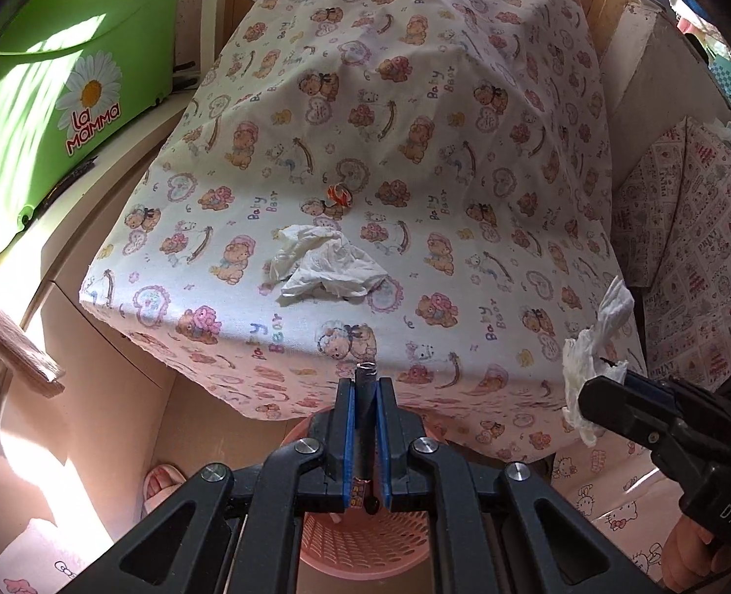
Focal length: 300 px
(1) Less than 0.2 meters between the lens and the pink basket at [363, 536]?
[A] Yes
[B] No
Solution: B
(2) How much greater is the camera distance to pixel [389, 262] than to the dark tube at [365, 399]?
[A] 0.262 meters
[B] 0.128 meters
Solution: B
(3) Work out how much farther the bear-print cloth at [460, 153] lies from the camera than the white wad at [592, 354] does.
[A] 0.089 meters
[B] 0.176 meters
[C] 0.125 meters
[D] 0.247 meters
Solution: B
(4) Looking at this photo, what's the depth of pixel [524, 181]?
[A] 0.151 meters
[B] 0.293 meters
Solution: B
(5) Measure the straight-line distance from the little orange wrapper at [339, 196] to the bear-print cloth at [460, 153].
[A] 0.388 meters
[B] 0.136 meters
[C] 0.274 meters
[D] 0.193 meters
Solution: B
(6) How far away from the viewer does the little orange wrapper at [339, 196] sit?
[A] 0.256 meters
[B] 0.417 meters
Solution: A
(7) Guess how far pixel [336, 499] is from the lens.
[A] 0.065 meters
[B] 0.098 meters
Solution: A
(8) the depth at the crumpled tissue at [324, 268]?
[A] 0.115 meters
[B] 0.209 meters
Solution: B
